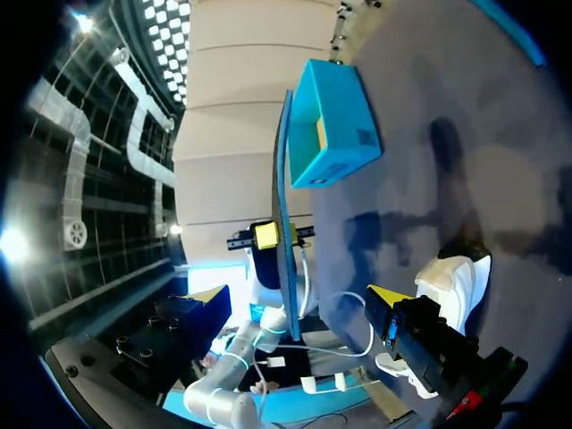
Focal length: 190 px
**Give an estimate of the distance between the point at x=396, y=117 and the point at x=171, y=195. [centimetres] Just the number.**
637.5

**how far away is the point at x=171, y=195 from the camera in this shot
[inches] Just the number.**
196.9

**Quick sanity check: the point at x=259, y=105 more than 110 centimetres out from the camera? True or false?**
true

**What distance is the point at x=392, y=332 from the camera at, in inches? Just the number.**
2.9

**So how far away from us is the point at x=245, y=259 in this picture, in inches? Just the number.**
76.3

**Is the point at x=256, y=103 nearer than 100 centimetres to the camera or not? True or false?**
false

